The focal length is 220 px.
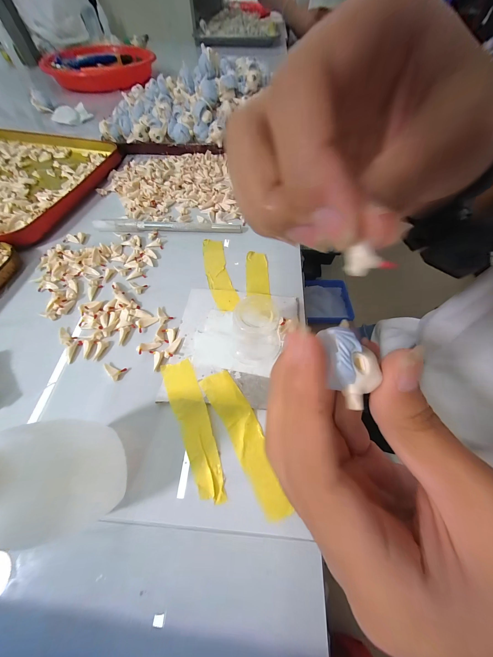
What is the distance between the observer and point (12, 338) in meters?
0.17

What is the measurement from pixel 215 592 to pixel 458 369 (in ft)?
0.76

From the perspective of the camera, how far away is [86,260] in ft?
0.66

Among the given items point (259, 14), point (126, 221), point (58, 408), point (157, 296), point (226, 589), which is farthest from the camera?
point (259, 14)

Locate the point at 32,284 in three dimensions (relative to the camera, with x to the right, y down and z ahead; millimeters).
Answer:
(-184, -38, 188)

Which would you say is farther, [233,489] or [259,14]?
[259,14]

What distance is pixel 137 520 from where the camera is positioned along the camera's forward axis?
112 millimetres

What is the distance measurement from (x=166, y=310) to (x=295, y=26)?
4.553 ft

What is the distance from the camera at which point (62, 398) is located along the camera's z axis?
0.14 m

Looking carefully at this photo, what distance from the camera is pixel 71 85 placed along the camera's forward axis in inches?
16.51

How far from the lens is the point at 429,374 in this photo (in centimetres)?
20.8

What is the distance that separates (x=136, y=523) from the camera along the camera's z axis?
0.368 feet

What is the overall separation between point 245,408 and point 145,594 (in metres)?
0.09

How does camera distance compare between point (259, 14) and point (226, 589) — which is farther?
point (259, 14)

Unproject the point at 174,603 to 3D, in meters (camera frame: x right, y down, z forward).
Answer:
(-0.033, 0.124, 0.098)

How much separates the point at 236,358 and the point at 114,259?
153mm

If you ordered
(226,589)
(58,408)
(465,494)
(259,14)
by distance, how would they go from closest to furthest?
(465,494) < (226,589) < (58,408) < (259,14)

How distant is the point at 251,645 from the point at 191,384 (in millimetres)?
116

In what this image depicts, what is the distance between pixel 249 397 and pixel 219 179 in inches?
10.48

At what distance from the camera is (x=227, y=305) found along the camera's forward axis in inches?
6.90

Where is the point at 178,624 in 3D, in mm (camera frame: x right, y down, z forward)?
(-29, 129, 95)

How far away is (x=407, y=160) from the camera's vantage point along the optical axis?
6.7 cm
